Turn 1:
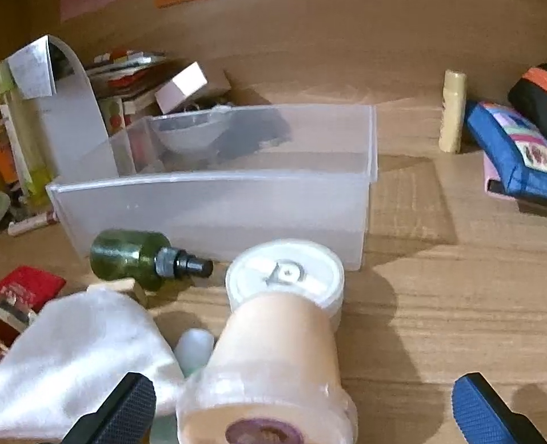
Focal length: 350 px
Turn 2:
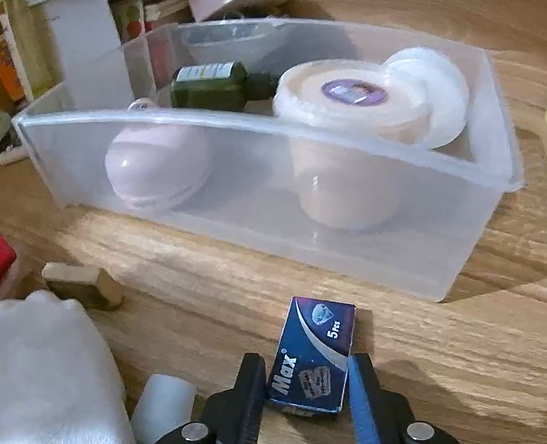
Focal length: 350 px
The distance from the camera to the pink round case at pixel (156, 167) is 15 cm.
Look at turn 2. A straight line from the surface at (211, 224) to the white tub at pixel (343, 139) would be 9 cm long.
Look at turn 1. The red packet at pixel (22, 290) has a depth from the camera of 21 cm.
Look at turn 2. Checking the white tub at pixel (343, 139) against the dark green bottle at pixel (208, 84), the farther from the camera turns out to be the dark green bottle.
